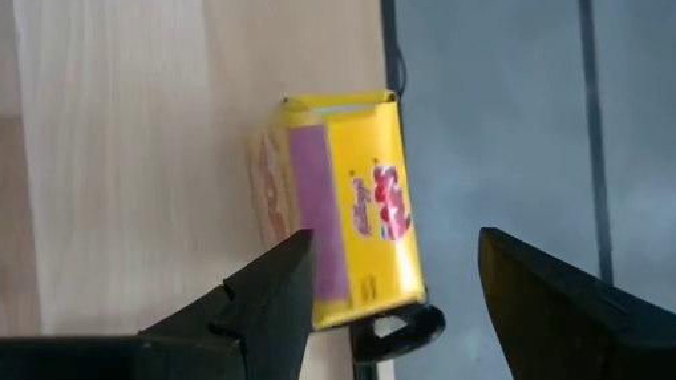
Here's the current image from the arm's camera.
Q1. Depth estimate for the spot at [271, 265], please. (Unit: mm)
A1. 85 mm

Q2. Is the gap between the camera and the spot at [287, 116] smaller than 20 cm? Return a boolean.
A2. True

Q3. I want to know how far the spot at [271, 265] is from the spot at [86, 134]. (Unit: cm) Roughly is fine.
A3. 19 cm

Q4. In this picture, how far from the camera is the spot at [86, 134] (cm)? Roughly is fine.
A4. 23 cm

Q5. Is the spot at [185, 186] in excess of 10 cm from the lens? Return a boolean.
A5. True

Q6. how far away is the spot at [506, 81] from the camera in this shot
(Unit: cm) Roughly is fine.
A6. 151 cm

